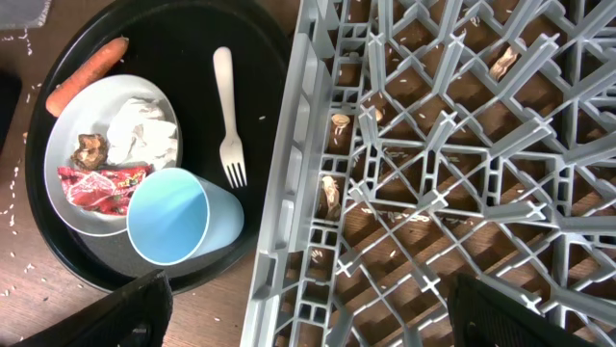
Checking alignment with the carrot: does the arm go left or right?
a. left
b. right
a

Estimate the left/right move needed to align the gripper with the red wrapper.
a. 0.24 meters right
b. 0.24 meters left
b

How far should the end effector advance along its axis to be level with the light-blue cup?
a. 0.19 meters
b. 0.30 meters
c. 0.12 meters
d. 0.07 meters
a

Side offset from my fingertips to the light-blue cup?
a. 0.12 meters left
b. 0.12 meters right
a

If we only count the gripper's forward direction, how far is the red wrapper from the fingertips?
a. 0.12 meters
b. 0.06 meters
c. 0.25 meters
c

